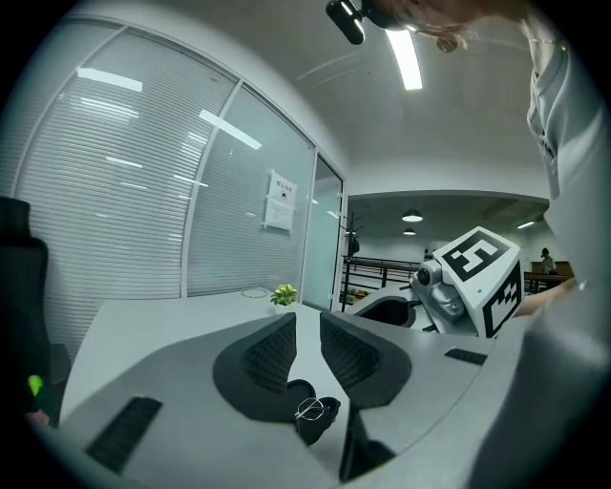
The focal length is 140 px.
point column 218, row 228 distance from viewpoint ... 0.8 metres
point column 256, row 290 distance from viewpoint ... 1.0 metres
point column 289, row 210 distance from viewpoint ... 1.3 metres
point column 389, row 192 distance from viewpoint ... 2.0 metres
